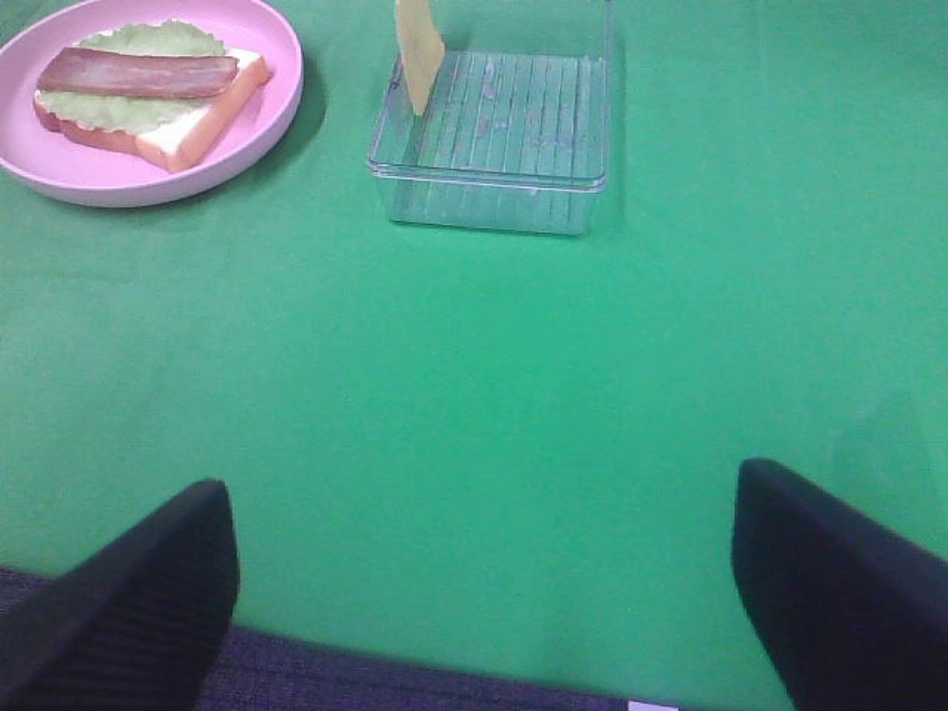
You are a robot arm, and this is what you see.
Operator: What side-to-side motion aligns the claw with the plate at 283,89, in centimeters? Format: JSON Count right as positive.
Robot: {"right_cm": -11.8}
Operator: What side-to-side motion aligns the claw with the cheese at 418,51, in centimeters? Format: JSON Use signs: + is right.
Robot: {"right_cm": -2.8}
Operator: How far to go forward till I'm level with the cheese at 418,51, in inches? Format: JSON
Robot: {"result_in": 16.5}
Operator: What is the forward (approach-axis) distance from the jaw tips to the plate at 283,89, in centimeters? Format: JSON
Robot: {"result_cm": 42.2}
